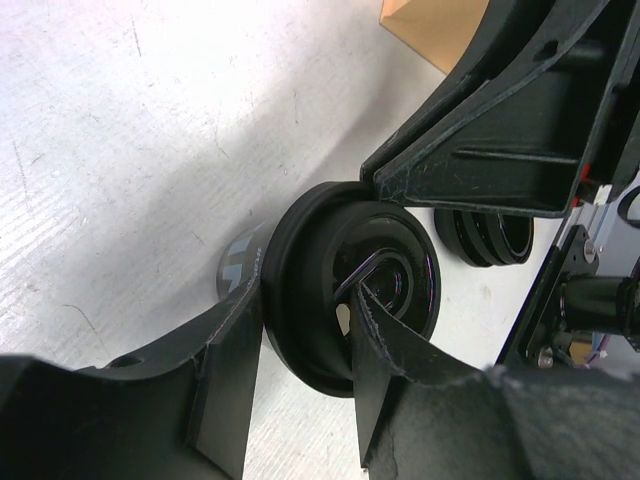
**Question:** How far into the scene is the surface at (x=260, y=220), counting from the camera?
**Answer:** approx. 24.2 centimetres

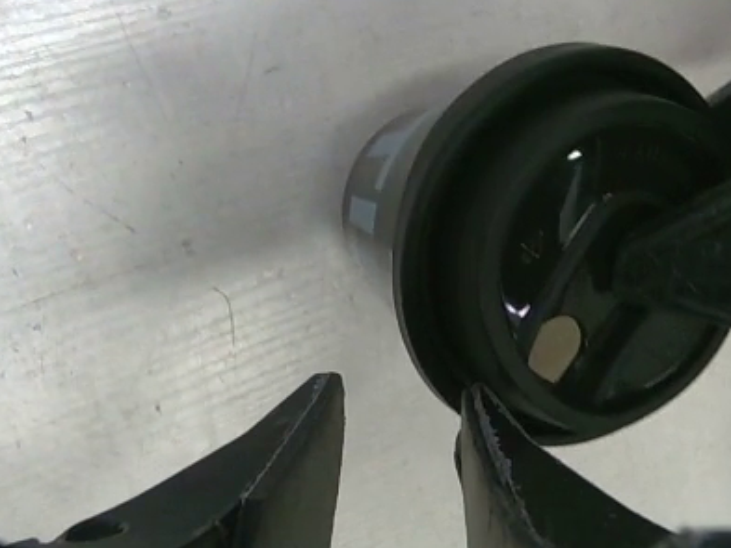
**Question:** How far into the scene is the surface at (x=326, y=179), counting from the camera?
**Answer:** approx. 23.9 centimetres

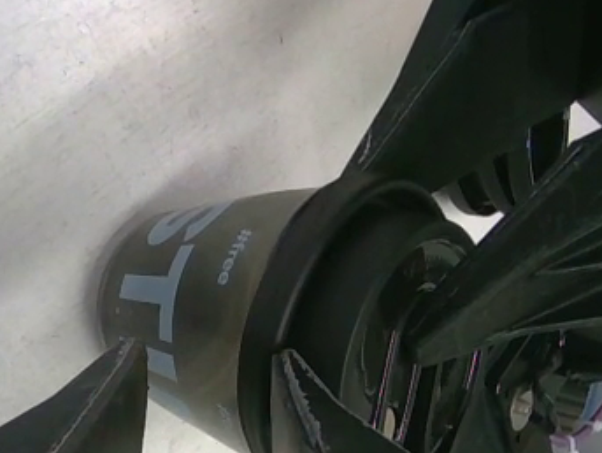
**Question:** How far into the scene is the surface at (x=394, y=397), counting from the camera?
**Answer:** approx. 16.5 centimetres

